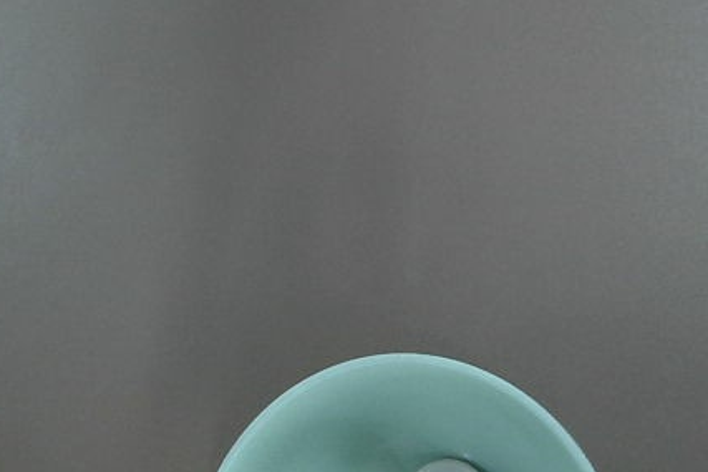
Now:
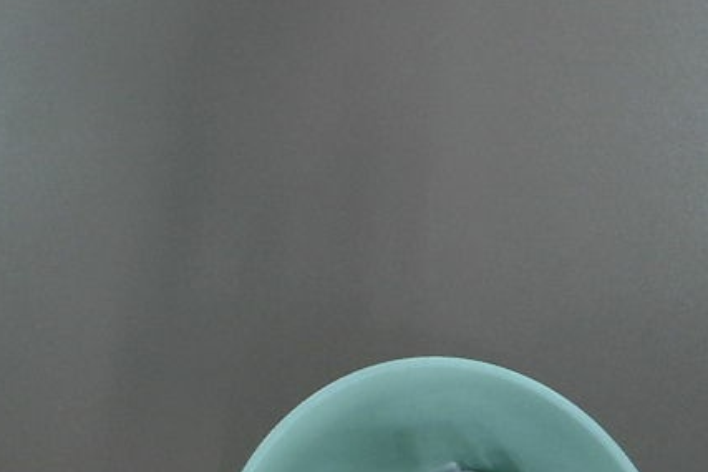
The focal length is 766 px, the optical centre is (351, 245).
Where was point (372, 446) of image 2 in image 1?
[352, 435]
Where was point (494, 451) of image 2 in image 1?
[470, 442]
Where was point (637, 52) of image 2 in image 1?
[618, 63]
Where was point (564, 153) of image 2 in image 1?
[545, 159]
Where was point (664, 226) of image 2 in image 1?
[638, 230]
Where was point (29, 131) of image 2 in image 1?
[39, 135]
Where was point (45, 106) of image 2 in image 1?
[55, 111]
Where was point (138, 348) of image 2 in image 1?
[139, 342]
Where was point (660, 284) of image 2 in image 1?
[633, 286]
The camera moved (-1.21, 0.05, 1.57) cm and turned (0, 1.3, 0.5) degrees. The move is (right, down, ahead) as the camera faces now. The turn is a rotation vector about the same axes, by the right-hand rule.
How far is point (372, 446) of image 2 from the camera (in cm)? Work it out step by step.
Same point in image 1: (352, 435)
Lens distortion: small
Corrected for the turn = (352, 435) rotated by (0, -1.3, -0.5) degrees = (336, 435)
Shift in x = 336 − 372 = -36 px
Pixels from centre = 336 − 351 = -15 px
Depth = (focal length × move right − pixels from centre × move ahead) / shift = (766 × (-1.21) − (-15) × 1.57) / (-36) = (-926.86 − (-23.55)) / (-36) = -903.31 / (-36) = 25.1 cm
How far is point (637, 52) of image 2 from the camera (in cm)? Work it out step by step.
Same point in image 1: (618, 63)
Lens distortion: small
Corrected for the turn = (618, 63) rotated by (0, -1.3, -0.5) degrees = (597, 62)
Shift in x = 597 − 637 = -40 px
Pixels from centre = 597 − 351 = 246 px
Depth = (focal length × move right − pixels from centre × move ahead) / shift = (766 × (-1.21) − 246 × 1.57) / (-40) = (-926.86 − 386.22) / (-40) = -1313.08 / (-40) = 32.8 cm
